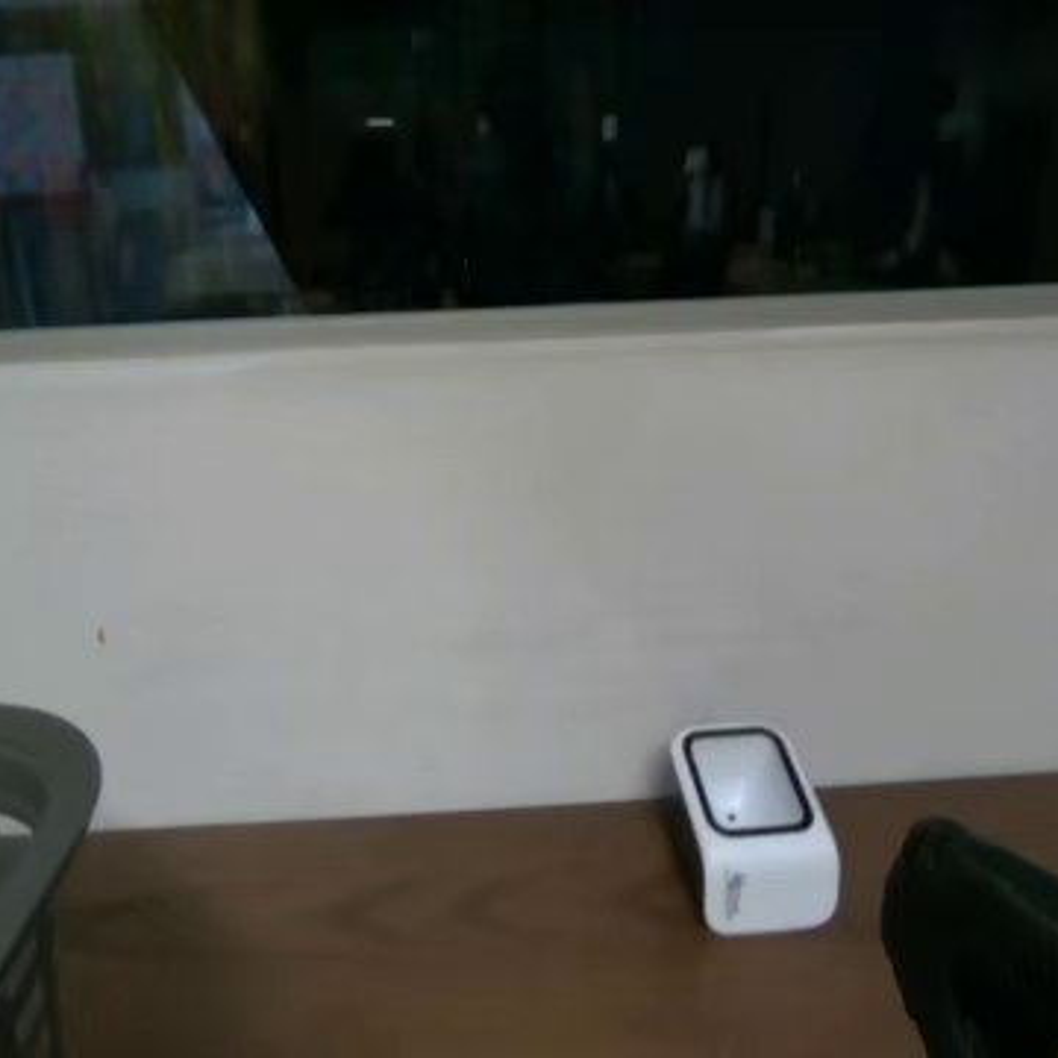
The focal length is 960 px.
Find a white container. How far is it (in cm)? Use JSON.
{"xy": [753, 812], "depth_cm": 63.2}
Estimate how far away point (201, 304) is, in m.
0.638
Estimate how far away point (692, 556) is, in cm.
67.9
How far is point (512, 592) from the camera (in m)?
0.683
